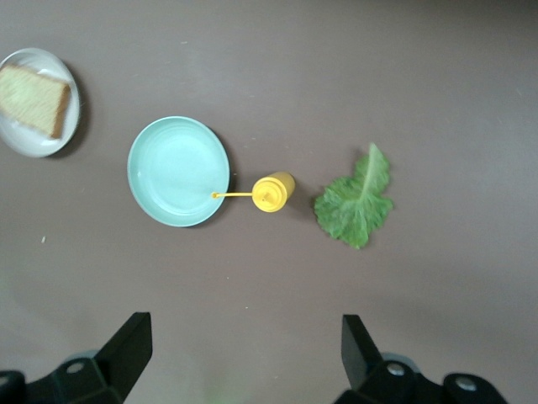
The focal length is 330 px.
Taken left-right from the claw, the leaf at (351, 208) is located 14.7 centimeters right.
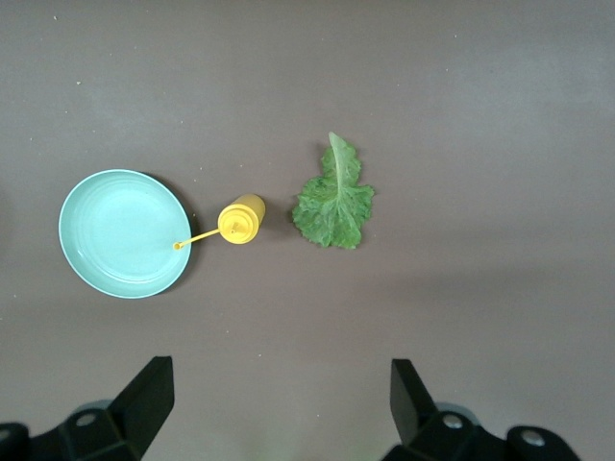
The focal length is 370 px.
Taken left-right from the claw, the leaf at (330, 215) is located 4.4 centimeters right.
